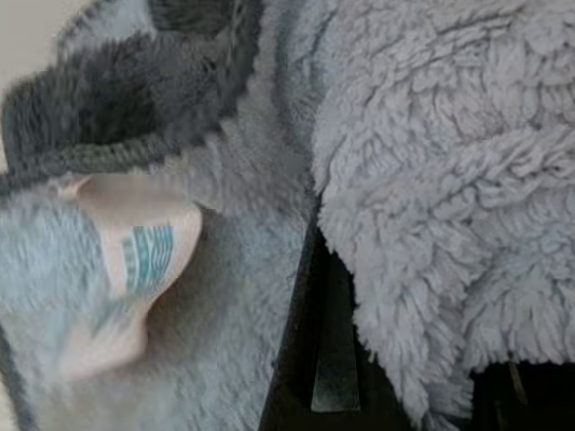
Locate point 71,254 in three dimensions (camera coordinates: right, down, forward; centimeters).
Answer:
(-4.1, 0.8, 13.8)

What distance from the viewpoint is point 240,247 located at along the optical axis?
0.438ft

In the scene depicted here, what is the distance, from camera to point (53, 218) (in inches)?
5.40

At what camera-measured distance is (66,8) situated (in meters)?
0.161

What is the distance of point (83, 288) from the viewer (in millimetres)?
139

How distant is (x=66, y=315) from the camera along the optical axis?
141 mm

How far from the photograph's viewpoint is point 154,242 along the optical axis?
0.137 metres

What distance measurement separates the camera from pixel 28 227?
0.455 feet

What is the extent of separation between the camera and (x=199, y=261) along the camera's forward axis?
13.8 cm

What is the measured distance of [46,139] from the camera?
5.65 inches
